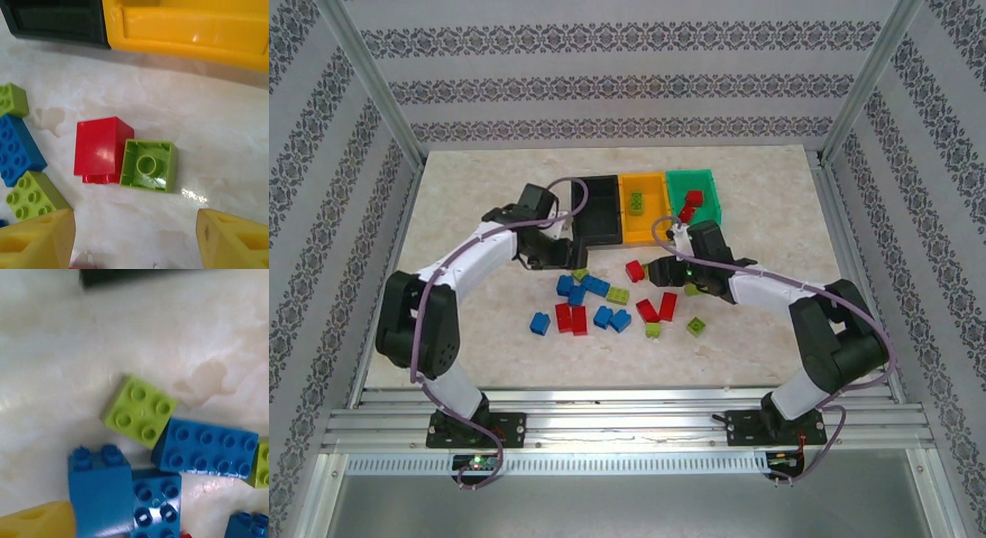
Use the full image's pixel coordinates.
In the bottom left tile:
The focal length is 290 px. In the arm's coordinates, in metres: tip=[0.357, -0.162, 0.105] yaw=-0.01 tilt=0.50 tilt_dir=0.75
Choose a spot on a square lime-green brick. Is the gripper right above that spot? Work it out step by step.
Square lime-green brick: at (138, 409)
Going straight down, the gripper lands at: (129, 465)
Gap right in the picture ≈ 0.009 m
Gap up in the picture ≈ 0.028 m
Picture right, in the arm's axes = (cos(yaw), sin(yaw)) = (cos(-0.01), sin(-0.01)) = (1.000, -0.010)
Picture up, in the arm's axes = (-sin(yaw), cos(yaw)) = (0.010, 1.000)
Move = gap right * picture right + gap up * picture up = 0.009 * (1.000, -0.010) + 0.028 * (0.010, 1.000) = (0.009, 0.028) m
New position = tip + move = (0.357, -0.162) + (0.009, 0.028) = (0.366, -0.134) m
Length of the move = sqrt(0.009^2 + 0.028^2) = 0.029 m
Lined up (within 0.02 m)? 0.029 >= 0.02, so no
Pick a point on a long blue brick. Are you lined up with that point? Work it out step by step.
Long blue brick: at (205, 448)
Going straight down, the gripper lands at: (129, 465)
Gap right in the picture ≈ 0.051 m
Gap up in the picture ≈ 0.003 m
Picture right, in the arm's axes = (cos(yaw), sin(yaw)) = (cos(-0.01), sin(-0.01)) = (1.000, -0.010)
Picture up, in the arm's axes = (-sin(yaw), cos(yaw)) = (0.010, 1.000)
Move = gap right * picture right + gap up * picture up = 0.051 * (1.000, -0.010) + 0.003 * (0.010, 1.000) = (0.051, 0.002) m
New position = tip + move = (0.357, -0.162) + (0.051, 0.002) = (0.408, -0.160) m
Length of the move = sqrt(0.051^2 + 0.002^2) = 0.051 m
Lined up (within 0.02 m)? 0.051 >= 0.02, so no
